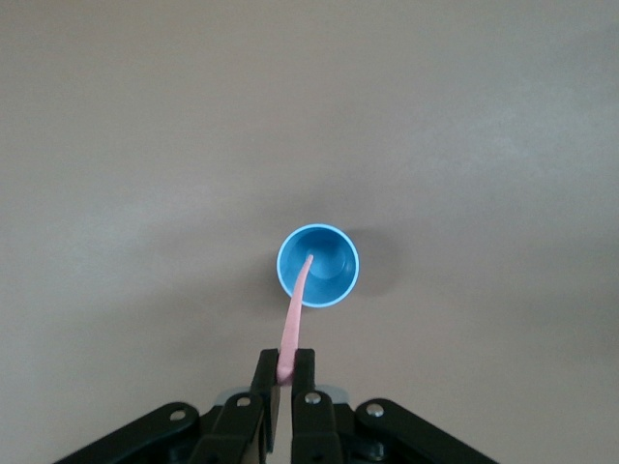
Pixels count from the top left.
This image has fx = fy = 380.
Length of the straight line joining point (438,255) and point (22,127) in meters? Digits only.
0.573
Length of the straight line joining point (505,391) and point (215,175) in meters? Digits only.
0.436
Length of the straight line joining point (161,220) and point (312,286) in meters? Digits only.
0.223
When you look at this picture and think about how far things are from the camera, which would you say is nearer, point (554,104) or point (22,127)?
point (554,104)
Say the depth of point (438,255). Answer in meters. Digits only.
0.443
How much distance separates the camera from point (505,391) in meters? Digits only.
0.433
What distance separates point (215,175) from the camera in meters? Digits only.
0.475
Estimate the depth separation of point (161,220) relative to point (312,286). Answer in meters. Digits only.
0.075
